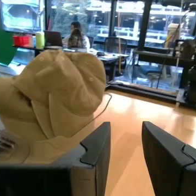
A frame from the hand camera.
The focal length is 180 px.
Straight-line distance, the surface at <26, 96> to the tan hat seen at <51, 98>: 5.5 cm.
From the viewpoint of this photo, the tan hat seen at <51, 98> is 32.8 cm away.
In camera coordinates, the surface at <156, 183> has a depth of 7.7 cm.
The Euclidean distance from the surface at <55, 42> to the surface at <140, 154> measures 258.9 cm.
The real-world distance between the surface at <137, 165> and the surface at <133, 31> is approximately 329.1 cm.
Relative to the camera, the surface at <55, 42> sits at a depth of 268.7 cm.
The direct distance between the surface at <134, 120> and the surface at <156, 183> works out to 48.8 cm.
